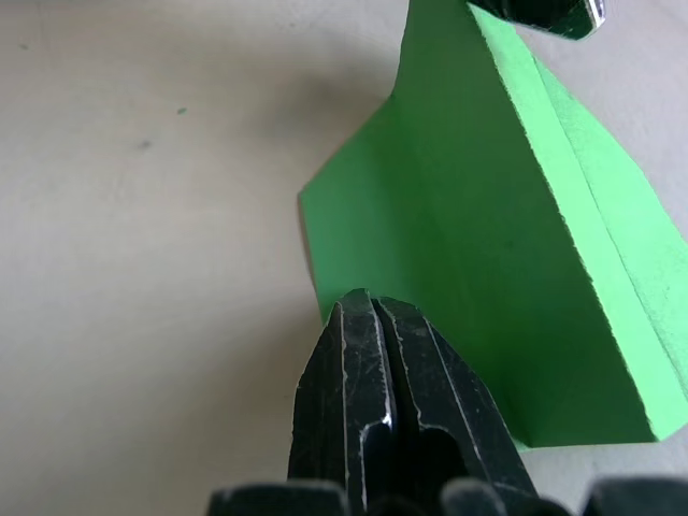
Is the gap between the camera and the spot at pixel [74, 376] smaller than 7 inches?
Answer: yep
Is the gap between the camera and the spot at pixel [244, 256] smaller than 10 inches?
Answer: yep
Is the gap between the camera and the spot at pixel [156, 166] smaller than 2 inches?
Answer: nope
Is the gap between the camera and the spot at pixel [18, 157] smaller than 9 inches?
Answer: yep
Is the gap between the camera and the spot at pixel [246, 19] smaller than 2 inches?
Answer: nope
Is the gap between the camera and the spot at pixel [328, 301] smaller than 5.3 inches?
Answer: yep
